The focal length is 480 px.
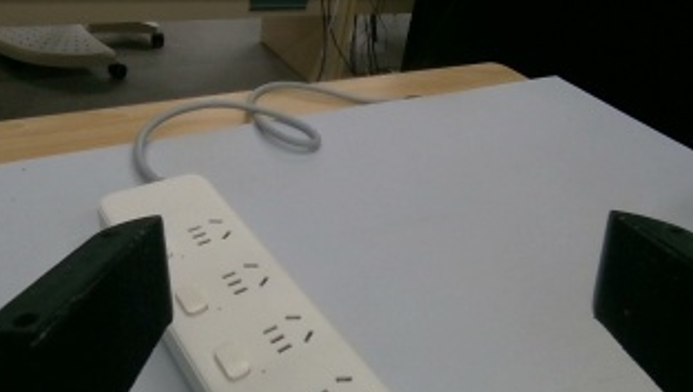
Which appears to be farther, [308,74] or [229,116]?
[308,74]

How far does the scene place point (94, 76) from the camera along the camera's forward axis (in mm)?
1663

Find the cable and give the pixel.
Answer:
[226,107]

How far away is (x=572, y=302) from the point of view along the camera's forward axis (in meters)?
0.340

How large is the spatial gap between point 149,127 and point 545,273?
0.332m

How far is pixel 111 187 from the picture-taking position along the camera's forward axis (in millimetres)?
341

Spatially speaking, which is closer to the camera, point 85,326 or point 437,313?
point 85,326

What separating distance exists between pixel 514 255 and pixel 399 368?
149 millimetres

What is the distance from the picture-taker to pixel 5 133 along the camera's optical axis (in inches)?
15.52

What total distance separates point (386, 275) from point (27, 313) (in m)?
0.274

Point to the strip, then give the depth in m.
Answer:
(251, 328), 0.236 m

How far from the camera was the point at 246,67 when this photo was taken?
194.2 centimetres

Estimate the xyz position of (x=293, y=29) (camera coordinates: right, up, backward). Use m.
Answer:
(-0.211, 0.657, -1.910)

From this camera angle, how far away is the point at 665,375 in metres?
0.081

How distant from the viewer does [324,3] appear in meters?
1.617

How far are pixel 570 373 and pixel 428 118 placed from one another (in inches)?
12.10

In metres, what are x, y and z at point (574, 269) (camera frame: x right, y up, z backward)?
(0.174, -0.056, -0.370)

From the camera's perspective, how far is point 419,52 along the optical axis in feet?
5.214

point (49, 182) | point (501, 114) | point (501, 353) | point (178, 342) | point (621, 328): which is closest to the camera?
point (621, 328)
